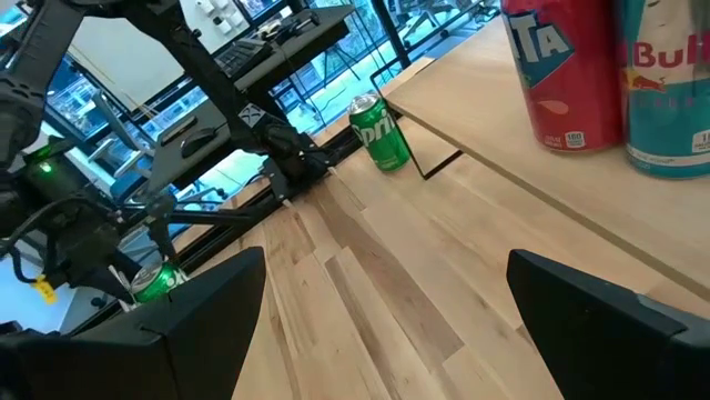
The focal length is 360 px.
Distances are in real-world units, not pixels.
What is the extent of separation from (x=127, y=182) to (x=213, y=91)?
8.410 feet

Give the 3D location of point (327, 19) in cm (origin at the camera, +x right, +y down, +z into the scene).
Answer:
(-10.1, -52.9, 105.1)

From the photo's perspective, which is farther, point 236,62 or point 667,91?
point 236,62

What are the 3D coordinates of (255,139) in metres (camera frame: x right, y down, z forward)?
(-0.185, -0.105, 0.624)

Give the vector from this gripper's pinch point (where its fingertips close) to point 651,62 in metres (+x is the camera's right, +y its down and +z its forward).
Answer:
(0.123, -0.082, 0.055)

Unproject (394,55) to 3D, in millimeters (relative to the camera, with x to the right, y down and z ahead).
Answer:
(265, -1185, 2936)

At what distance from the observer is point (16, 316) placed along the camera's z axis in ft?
7.998

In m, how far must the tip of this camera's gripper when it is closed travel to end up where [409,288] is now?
0.330

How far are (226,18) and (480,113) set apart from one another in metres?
3.017

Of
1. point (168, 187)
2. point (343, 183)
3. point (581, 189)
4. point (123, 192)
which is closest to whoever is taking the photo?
point (581, 189)

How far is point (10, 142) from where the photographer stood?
379mm

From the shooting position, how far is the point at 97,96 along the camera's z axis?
261.5 centimetres

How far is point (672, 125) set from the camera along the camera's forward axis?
0.583 feet

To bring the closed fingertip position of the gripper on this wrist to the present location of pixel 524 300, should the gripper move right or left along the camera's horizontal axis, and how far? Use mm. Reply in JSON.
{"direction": "right", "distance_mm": 34}

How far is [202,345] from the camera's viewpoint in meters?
0.070

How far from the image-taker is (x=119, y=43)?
8.579ft

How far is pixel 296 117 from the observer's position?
3366 millimetres

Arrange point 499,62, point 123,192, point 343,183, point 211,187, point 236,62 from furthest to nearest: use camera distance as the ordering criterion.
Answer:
point 211,187 > point 123,192 > point 236,62 > point 343,183 > point 499,62

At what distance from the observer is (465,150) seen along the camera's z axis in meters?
0.322

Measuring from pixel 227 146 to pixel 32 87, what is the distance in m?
0.613

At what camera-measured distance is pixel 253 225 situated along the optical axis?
0.708m

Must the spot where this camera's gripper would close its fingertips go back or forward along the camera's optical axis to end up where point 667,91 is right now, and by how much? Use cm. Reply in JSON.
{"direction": "forward", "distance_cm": 5.9}

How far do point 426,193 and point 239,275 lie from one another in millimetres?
459

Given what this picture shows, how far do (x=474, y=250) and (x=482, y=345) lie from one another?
11.3 centimetres

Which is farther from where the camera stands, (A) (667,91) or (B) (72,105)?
(B) (72,105)

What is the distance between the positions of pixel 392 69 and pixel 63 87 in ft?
8.794

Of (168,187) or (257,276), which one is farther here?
(168,187)
